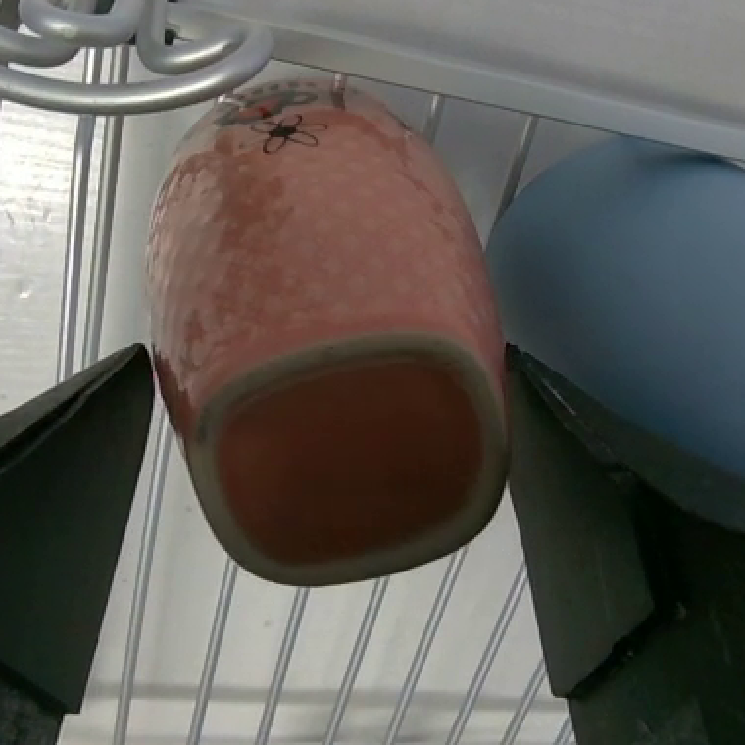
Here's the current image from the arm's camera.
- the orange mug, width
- It's about 5 centimeters across.
